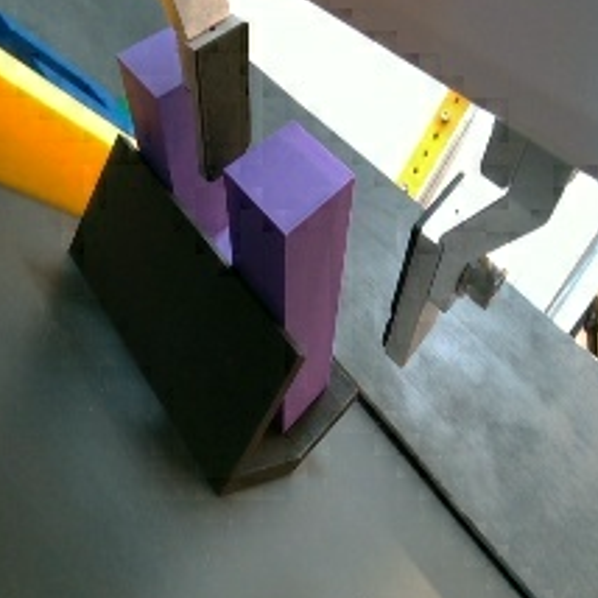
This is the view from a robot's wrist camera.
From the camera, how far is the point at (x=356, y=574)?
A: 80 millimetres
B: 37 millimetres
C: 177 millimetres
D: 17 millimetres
C
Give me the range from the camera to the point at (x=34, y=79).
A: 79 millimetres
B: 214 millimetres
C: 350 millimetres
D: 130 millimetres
B
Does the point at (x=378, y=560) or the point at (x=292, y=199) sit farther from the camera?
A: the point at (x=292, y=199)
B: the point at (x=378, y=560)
B
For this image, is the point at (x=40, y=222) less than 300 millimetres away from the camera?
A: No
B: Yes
B
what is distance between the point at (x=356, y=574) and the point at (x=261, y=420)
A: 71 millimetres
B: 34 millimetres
A
